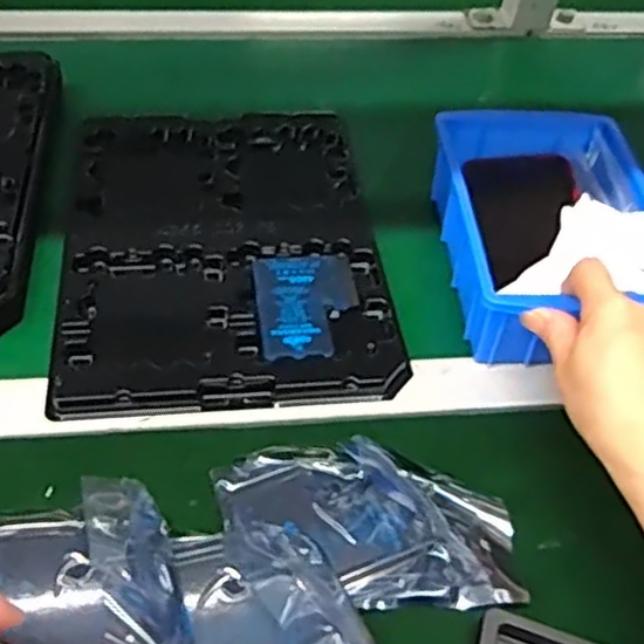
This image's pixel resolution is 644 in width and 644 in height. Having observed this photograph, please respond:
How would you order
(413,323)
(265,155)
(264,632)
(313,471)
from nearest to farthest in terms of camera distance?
1. (264,632)
2. (313,471)
3. (413,323)
4. (265,155)

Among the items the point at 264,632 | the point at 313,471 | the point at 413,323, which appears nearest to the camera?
the point at 264,632

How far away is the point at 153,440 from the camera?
17.87 inches

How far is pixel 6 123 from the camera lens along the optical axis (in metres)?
0.603

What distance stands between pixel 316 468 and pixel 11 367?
212 mm

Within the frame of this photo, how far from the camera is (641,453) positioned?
0.368m

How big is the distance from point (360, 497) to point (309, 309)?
0.142m

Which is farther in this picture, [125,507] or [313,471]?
[313,471]

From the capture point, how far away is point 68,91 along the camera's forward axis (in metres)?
0.707

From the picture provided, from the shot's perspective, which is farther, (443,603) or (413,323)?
(413,323)

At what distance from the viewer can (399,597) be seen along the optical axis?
39.5 cm

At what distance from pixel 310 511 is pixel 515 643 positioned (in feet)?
0.380

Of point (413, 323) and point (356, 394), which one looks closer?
point (356, 394)

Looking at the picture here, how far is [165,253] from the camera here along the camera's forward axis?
54.7cm

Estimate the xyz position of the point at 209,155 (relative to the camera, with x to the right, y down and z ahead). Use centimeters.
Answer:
(-8.8, -13.0, 62.2)

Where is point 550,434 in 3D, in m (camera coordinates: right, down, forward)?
(0.132, 0.065, 0.469)

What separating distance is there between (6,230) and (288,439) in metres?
0.236

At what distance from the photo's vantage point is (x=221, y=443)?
1.487 feet

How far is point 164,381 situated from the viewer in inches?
18.46

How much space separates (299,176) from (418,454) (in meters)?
0.253

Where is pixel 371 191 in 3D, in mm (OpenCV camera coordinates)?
(38, -100, 617)

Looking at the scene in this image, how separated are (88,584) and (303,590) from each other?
0.105m

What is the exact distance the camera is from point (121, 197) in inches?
23.05
